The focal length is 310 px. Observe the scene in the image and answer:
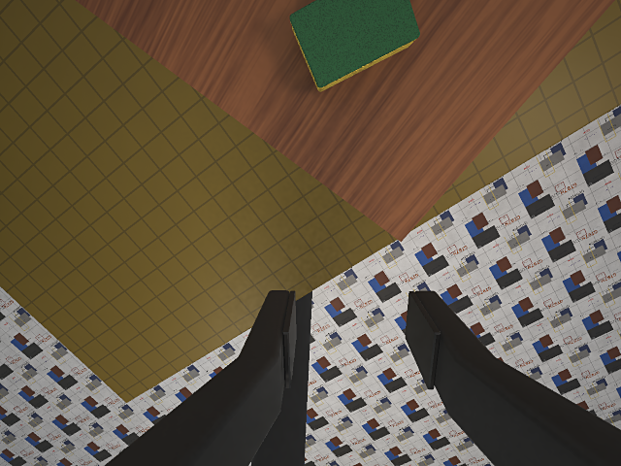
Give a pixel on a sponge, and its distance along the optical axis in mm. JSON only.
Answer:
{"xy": [351, 35], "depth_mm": 251}

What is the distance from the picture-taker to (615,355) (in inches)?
47.31

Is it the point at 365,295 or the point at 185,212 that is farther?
the point at 365,295

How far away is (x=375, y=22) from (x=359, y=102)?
0.065 m

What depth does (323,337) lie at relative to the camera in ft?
3.986

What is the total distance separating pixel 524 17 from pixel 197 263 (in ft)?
1.305

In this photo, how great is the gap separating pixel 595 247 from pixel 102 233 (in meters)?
1.418

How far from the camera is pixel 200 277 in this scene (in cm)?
36.0

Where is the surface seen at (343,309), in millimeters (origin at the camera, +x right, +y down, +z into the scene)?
(123, 289, 1173)

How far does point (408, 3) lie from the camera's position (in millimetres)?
243

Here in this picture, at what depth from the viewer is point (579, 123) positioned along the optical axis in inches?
11.70

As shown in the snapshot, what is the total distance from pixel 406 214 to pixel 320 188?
3.74 inches

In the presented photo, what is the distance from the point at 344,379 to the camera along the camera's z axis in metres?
1.274

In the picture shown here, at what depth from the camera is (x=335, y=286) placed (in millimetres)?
1145

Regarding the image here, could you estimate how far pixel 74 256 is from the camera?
14.03 inches

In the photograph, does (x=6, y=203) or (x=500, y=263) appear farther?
(x=500, y=263)

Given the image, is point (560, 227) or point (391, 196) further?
point (560, 227)

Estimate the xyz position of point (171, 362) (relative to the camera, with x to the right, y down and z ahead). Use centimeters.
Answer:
(-18.0, 16.7, 39.9)
